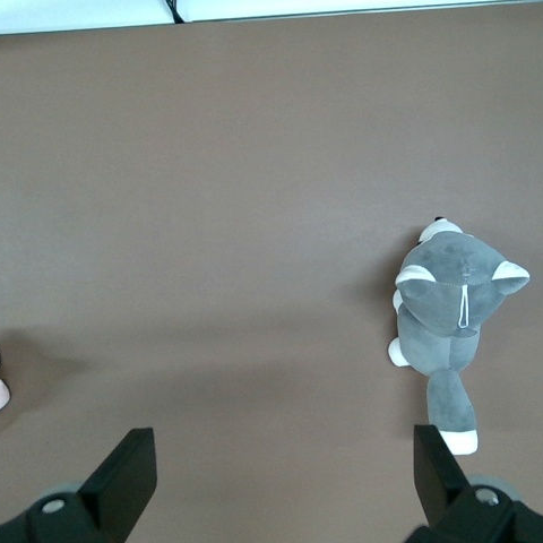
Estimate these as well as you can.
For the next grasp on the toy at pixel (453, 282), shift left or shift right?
That's right.
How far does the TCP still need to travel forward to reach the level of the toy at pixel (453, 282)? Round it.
About 0.29 meters.
